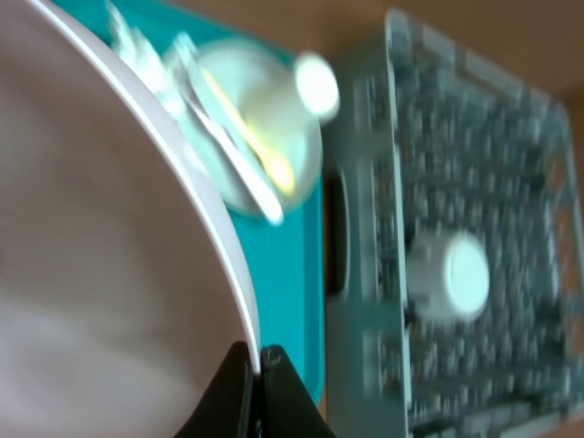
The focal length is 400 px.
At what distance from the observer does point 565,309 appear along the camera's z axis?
0.718m

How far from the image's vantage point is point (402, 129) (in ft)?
1.795

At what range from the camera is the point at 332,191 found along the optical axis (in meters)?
0.485

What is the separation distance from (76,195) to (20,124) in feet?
0.080

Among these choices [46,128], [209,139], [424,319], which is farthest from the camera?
[424,319]

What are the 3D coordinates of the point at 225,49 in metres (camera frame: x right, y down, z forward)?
(-0.071, -0.181, 0.417)

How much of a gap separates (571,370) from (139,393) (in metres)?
0.793

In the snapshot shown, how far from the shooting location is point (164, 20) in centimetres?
38.3

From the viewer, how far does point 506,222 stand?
2.304 feet

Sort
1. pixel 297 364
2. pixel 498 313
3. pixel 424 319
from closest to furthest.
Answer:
1. pixel 297 364
2. pixel 424 319
3. pixel 498 313

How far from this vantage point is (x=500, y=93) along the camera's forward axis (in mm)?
651

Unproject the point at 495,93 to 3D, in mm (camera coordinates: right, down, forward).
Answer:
(319, -198, 649)

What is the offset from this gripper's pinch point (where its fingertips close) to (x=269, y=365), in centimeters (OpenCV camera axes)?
(0.5, -0.5, -1.7)

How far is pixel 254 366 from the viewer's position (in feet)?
0.256

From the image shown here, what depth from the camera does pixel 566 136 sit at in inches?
29.28

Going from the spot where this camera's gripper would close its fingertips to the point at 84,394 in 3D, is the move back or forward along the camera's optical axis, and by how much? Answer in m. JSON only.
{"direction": "forward", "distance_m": 0.040}

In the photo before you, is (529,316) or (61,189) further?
(529,316)

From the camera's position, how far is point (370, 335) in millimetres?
424

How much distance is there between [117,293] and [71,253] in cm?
2.0

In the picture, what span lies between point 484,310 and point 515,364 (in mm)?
118

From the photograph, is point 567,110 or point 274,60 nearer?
point 274,60

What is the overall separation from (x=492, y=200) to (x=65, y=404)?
2.248 ft

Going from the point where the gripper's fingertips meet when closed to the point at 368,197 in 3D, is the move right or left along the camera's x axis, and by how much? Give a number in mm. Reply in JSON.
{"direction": "right", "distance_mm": 93}

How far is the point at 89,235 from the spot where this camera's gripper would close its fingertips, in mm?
65

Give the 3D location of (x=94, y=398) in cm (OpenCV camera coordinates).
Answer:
(-7.1, 6.4, 13.5)

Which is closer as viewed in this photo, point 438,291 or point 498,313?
point 438,291

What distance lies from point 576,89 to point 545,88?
0.068 metres
